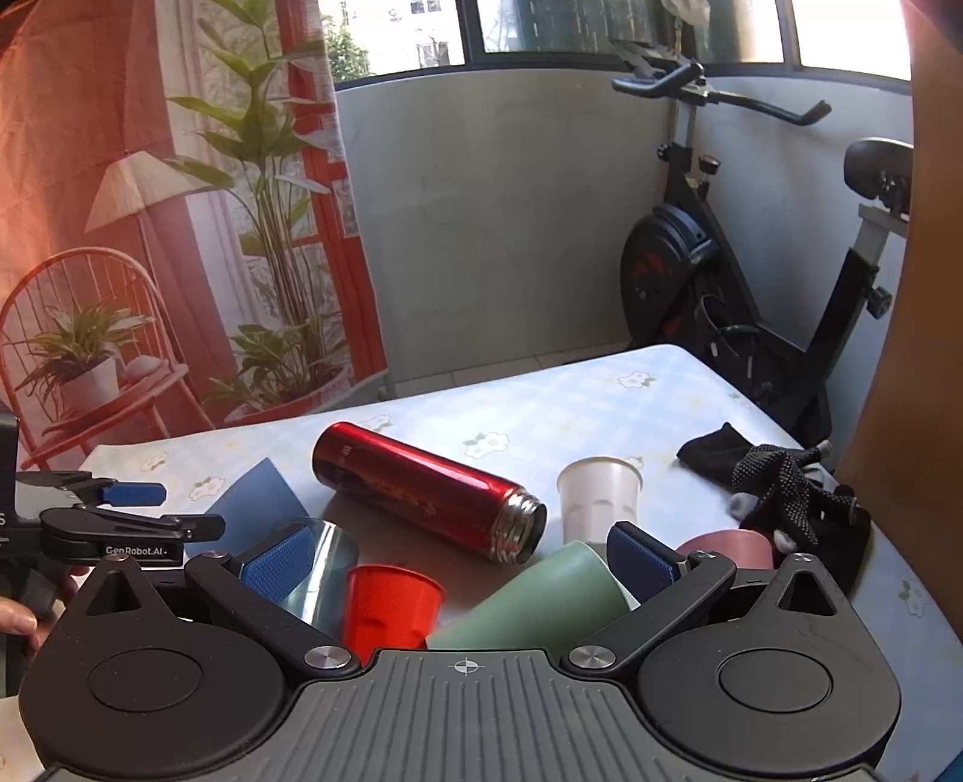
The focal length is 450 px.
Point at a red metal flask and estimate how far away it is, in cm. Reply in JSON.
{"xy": [483, 511], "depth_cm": 29.7}
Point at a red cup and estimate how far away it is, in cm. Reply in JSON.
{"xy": [392, 604], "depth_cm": 24.3}
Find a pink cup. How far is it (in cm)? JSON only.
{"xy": [750, 550], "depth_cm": 21.5}
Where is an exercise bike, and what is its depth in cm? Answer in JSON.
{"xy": [687, 294], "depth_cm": 99.6}
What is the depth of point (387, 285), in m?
1.35
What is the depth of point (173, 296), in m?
0.77
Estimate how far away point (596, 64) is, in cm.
105.2
